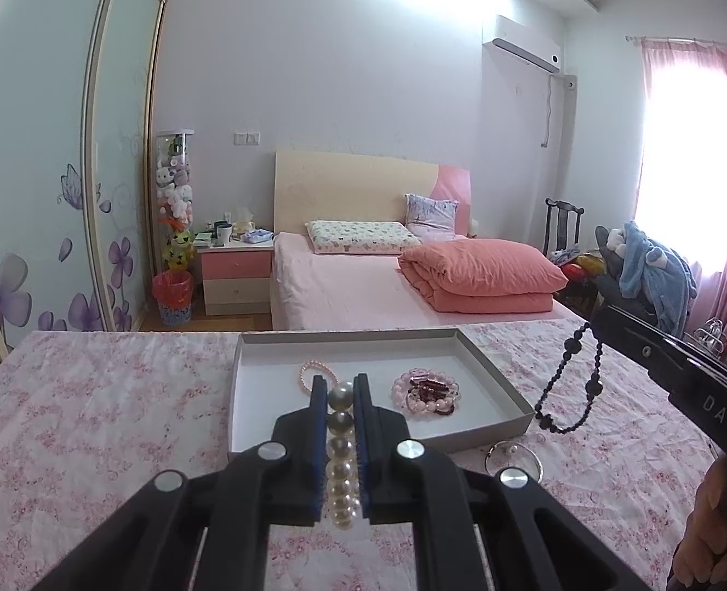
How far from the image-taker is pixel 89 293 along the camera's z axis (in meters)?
1.145

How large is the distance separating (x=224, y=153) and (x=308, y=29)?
1.070 meters

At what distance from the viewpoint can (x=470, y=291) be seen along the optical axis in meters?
1.317

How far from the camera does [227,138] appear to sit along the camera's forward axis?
75.71 inches

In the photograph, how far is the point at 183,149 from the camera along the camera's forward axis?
170.5 cm

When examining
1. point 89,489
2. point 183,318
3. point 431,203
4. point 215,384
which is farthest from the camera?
point 431,203

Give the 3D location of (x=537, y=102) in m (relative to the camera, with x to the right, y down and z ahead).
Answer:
(1.650, -1.785, 2.450)

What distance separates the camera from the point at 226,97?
1811 millimetres

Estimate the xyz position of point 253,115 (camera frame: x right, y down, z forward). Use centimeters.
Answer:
(-70.5, -120.1, 191.8)

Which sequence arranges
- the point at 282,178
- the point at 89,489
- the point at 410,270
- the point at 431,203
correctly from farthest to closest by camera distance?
the point at 431,203, the point at 282,178, the point at 410,270, the point at 89,489

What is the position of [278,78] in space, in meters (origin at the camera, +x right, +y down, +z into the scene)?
(-0.543, -1.459, 1.858)

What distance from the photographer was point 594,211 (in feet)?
7.893

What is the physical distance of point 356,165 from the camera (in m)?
2.191

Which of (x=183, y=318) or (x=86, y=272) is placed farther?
(x=183, y=318)

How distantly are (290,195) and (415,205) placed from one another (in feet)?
2.840

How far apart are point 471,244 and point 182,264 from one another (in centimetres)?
170.8

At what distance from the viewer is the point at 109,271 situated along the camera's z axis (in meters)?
1.322

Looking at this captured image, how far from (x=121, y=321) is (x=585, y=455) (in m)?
1.945

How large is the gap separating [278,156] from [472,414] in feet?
6.794

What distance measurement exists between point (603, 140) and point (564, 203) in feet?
2.659

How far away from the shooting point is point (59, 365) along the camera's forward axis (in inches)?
12.87

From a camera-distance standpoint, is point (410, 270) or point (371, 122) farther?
point (371, 122)

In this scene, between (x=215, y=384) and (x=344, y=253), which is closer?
(x=215, y=384)
